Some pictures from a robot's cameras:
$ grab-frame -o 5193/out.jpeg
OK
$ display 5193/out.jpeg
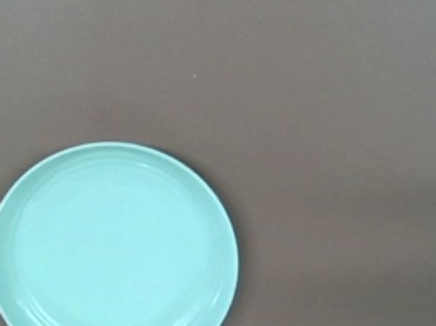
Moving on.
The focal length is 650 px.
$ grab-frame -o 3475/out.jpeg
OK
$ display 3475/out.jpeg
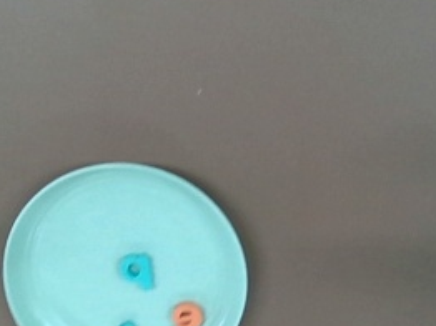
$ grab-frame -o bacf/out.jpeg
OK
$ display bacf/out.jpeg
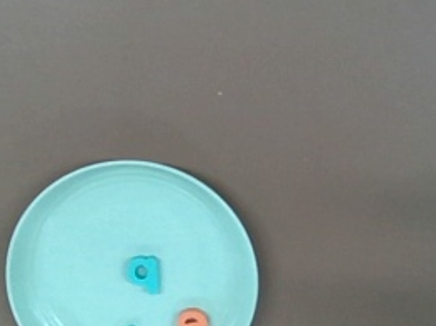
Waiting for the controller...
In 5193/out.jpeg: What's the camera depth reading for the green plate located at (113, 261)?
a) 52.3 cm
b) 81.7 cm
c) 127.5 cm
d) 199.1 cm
a
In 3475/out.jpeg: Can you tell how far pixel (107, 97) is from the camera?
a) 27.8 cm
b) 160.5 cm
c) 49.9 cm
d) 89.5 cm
c
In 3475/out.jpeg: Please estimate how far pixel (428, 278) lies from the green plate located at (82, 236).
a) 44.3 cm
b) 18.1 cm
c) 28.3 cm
c
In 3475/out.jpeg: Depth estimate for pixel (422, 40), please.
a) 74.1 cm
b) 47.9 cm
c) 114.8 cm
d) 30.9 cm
b
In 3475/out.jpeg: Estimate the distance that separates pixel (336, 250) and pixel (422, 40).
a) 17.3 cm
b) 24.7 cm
a
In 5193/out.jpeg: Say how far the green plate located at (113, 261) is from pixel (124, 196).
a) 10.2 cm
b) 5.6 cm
b
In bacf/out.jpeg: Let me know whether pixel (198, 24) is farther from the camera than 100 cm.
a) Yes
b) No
b
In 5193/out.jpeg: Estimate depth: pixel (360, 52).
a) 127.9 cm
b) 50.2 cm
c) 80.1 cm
b
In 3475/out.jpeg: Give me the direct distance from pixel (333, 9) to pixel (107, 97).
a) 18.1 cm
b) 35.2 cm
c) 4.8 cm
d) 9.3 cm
a
